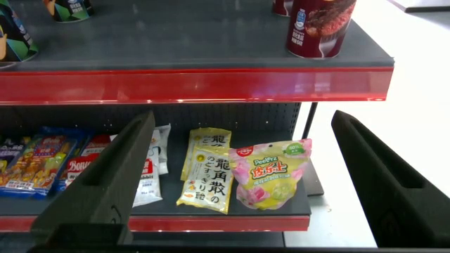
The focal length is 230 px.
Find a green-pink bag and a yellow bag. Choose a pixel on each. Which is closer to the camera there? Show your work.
Green-pink bag: at (271, 172), depth ≈ 52.2 cm
Yellow bag: at (207, 175), depth ≈ 63.6 cm
Comparison: 52.2 < 63.6
Closer: green-pink bag
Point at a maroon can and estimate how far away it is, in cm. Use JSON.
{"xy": [320, 25], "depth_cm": 24.7}
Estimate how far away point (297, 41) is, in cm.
27.0
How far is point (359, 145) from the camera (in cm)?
10.3
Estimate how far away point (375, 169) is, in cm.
9.1
